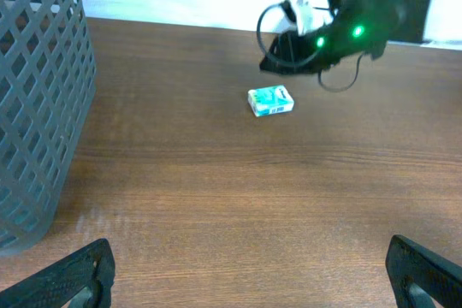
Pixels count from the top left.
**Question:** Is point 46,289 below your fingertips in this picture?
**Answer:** yes

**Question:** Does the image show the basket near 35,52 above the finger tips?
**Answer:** yes

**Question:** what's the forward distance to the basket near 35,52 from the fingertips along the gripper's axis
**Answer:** approximately 22.2 cm

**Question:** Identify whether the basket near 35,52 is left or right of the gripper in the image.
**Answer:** left

